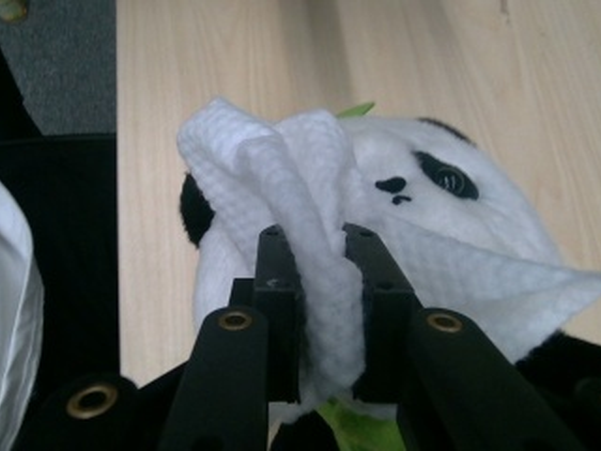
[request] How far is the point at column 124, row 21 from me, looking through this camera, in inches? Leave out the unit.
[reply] 9.8
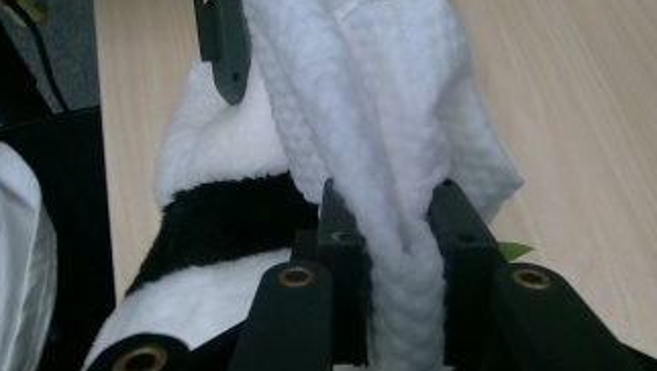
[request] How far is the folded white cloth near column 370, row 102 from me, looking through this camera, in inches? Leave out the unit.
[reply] 3.6
